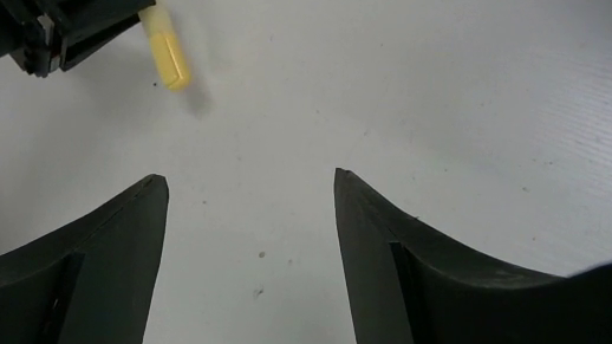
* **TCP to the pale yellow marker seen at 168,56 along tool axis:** 0.18 m
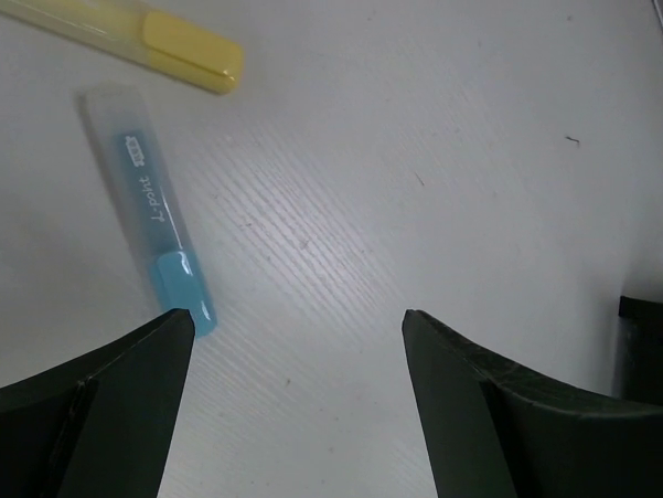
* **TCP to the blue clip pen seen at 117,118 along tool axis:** 0.09 m
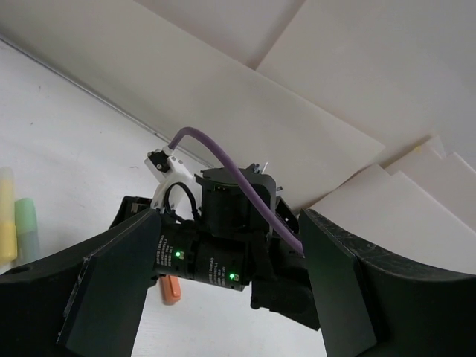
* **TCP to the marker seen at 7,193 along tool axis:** 0.12 m
